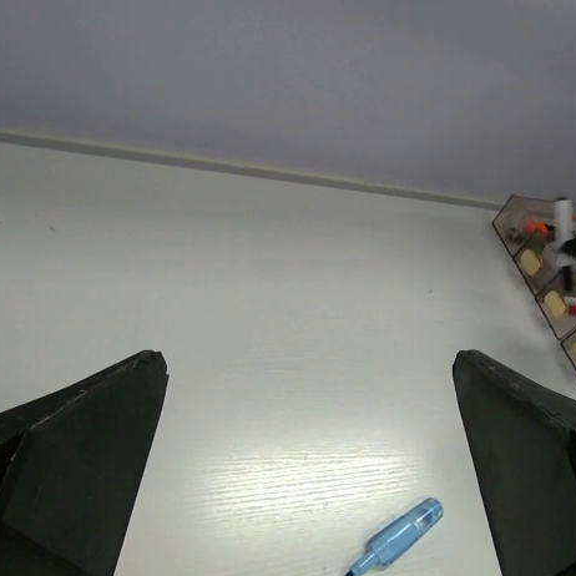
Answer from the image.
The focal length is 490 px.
Range to the blue-capped pen at pixel 397,536 in inches?
Answer:
around 17.0 inches
Estimate the left/right move needed to align the gripper with the blue-capped pen at pixel 397,536. I need it in inches.
Answer:
right 2.7 inches
